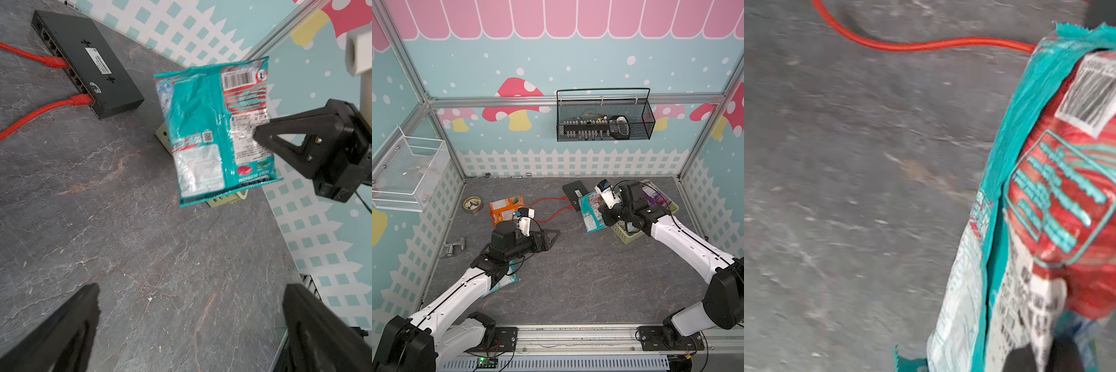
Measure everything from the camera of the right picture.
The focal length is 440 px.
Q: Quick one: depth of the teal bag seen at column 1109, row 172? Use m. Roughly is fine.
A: 0.08 m.
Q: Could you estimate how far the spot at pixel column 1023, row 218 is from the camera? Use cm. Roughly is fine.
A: 10 cm.
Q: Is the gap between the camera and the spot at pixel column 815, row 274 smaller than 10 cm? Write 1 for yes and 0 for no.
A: 0
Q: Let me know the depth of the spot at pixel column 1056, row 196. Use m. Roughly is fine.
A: 0.09 m.
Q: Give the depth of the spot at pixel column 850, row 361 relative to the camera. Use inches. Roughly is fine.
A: 12 in.
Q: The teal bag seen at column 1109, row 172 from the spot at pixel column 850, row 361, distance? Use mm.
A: 256 mm.
